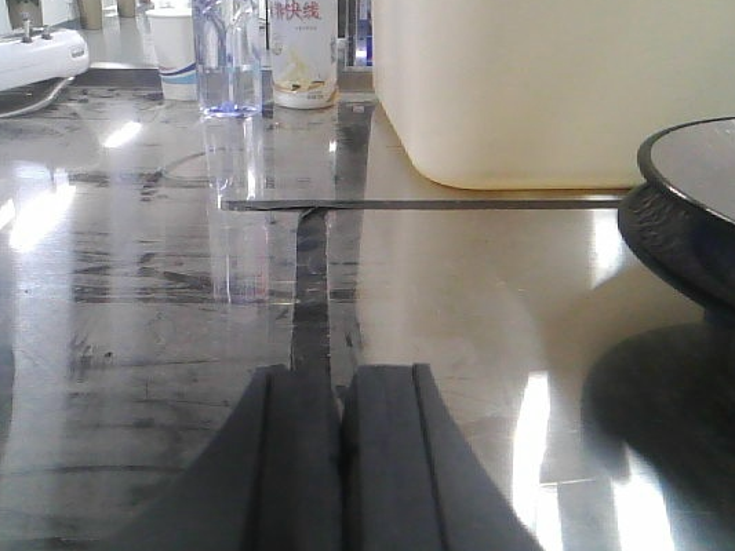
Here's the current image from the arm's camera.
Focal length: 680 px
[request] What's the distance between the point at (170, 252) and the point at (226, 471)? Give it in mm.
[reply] Around 289 mm.
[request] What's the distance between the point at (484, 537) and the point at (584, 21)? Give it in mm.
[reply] Around 377 mm.
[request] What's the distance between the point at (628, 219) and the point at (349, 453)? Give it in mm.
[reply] Around 210 mm.
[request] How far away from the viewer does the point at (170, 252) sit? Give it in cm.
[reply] It's 35.6 cm away.
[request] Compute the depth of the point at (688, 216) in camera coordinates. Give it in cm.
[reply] 24.0 cm, roughly.
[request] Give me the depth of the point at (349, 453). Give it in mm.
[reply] 89 mm.
